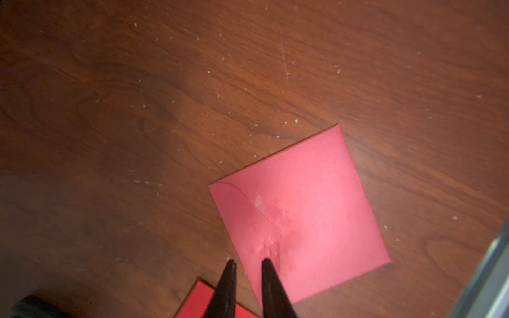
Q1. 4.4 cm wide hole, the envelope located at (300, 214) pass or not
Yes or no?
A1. No

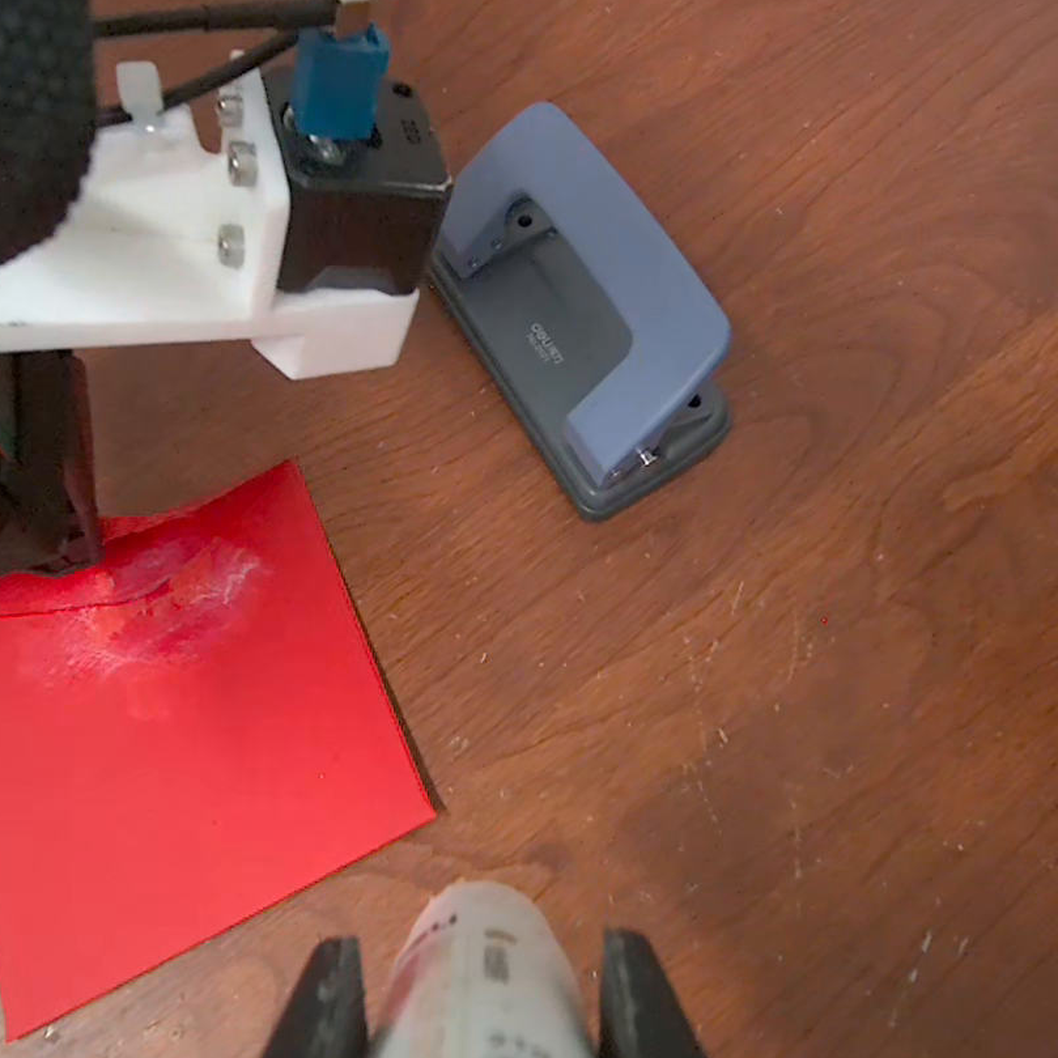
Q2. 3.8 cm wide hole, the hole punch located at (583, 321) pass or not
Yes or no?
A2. No

